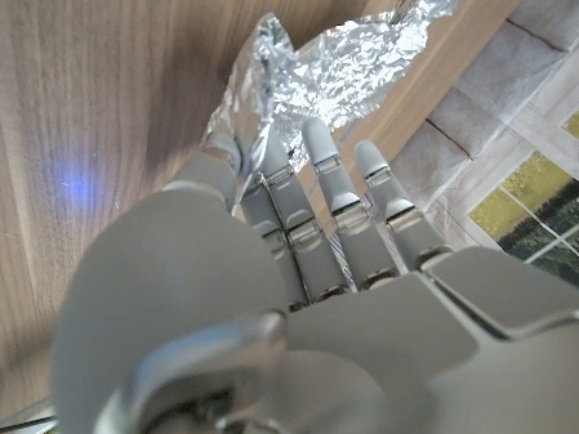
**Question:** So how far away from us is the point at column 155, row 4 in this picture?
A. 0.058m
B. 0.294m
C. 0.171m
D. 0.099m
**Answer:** C.

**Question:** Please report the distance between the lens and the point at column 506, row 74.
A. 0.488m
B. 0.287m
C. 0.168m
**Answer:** A.

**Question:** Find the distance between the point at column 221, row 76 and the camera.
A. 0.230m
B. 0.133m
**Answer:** A.

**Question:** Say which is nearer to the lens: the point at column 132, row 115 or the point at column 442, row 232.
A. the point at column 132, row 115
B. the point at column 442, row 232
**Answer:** A.

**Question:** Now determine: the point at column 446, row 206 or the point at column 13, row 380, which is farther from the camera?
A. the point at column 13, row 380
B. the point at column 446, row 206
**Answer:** B.

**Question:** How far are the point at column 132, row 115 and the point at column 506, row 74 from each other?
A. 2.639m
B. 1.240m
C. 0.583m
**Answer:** C.

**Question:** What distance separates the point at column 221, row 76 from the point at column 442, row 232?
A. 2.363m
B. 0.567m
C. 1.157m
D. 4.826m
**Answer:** B.

